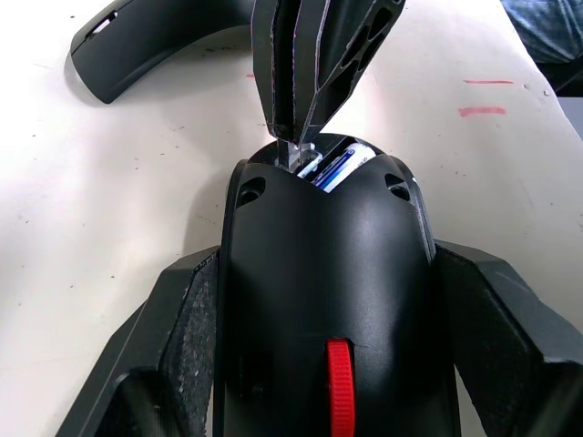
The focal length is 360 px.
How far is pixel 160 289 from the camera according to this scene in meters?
0.068

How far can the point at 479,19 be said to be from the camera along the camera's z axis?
0.664ft

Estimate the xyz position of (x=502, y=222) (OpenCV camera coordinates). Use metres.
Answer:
(0.078, 0.002, 0.132)

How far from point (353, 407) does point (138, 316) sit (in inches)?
1.87

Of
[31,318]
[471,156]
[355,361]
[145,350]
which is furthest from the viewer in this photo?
[471,156]

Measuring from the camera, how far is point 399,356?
0.082 metres

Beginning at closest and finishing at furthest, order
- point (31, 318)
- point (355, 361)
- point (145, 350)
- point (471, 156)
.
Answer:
1. point (145, 350)
2. point (355, 361)
3. point (31, 318)
4. point (471, 156)

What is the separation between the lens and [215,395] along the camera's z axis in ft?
0.253

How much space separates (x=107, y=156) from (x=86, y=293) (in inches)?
2.23

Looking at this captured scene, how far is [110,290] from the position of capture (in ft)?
0.366

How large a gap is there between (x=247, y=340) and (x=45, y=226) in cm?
9.2

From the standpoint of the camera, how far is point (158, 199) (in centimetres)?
13.0

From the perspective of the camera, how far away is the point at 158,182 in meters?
0.134

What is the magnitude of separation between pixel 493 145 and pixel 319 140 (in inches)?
3.37

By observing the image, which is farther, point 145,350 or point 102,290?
point 102,290

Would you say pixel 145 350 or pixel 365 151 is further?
pixel 365 151

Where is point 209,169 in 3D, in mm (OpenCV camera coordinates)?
(-32, -18, 137)

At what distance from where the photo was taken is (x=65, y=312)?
0.108 meters

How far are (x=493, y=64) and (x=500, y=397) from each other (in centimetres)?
17.6

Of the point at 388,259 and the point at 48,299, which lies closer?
the point at 388,259

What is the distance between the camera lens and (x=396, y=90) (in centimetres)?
17.0

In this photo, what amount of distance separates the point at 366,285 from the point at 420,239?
2.2cm

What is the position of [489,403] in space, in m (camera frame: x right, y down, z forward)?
(0.037, 0.034, 0.065)
